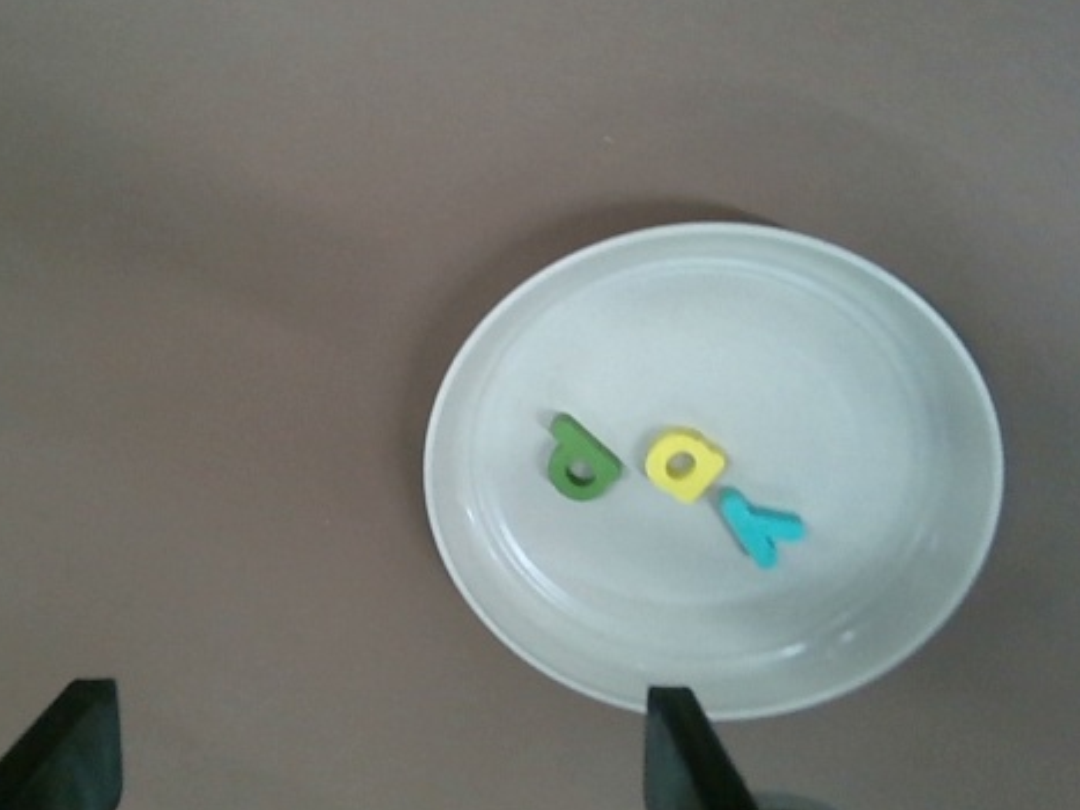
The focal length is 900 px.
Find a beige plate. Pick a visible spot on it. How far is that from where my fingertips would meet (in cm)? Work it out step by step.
Where the fingertips would meet: at (390, 704), depth ≈ 16.4 cm
Beige plate: at (826, 352), depth ≈ 30.9 cm
Forward = object depth - fingertip depth = 30.9 - 16.4 = 14.5 cm
Right of the fingertips ≈ 14.1 cm
Down from the fingertips ≈ -6.9 cm
Total distance = √(forward² + right² + down²) = √(14.5² + 14.1² + (-6.9)²) = 21.4 cm
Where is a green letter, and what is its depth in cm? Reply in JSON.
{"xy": [581, 457], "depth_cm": 33.7}
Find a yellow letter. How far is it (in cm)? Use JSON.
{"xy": [681, 461], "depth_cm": 33.5}
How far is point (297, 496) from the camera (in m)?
0.384
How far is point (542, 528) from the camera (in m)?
0.357
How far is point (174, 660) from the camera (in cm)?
43.2
